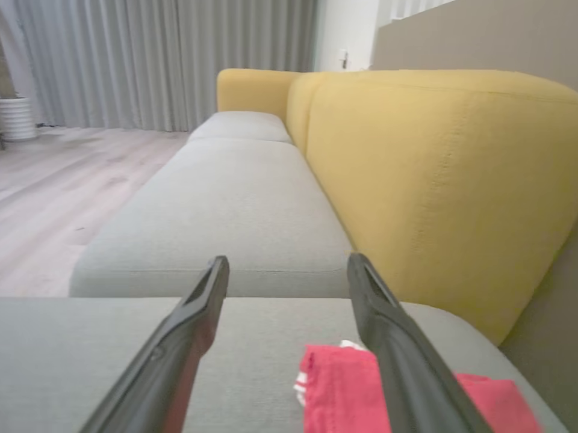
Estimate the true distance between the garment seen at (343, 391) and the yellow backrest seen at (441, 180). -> approx. 359mm
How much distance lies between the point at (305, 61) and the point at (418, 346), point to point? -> approx. 3664mm
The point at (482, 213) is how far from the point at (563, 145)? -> approx. 142mm
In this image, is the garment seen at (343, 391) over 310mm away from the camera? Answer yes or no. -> no
